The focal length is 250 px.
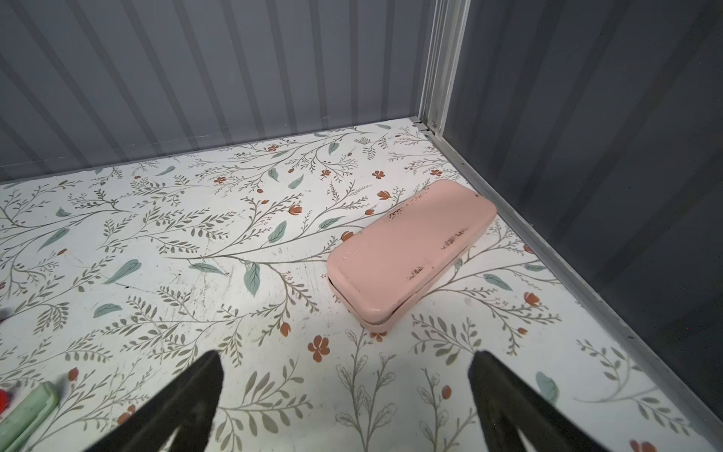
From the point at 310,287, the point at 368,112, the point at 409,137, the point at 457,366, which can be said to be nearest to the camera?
the point at 457,366

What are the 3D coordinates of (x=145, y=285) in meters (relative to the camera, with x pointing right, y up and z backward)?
(-0.187, -0.054, -0.231)

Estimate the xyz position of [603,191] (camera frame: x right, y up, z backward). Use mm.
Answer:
(235, 26, -233)

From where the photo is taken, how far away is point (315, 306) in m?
0.21

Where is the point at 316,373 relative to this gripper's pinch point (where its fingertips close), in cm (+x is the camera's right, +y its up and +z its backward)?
(-2.5, -4.9, -8.3)

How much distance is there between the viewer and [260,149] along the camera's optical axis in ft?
1.27

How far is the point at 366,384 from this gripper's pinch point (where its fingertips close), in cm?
9.4

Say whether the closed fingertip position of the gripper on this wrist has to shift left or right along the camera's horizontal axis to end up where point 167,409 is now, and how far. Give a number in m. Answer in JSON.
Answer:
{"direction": "left", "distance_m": 0.048}

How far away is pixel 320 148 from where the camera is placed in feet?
1.26

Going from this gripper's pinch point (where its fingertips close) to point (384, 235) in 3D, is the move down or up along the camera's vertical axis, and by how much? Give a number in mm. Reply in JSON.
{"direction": "up", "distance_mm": 40}

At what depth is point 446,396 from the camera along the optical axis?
0.17 metres

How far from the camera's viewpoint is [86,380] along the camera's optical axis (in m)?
0.18

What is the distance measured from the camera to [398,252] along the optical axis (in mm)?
208

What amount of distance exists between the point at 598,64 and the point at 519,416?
0.29 m

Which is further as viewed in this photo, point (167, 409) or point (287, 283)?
point (287, 283)

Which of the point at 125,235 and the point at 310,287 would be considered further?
the point at 125,235

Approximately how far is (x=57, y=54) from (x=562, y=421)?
1.805ft

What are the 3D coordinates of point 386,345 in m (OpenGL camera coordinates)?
(0.027, -0.086, -0.188)

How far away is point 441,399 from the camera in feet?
0.54

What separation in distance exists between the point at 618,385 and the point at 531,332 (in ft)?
0.17

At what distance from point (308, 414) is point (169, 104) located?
1.414 ft

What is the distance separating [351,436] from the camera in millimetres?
153

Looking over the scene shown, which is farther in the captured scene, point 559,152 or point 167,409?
point 559,152

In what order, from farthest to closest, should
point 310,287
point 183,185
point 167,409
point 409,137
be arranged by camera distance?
point 409,137
point 183,185
point 310,287
point 167,409

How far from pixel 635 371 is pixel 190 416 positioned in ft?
0.86

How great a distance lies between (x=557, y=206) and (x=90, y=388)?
0.44m

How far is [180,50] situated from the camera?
343 mm
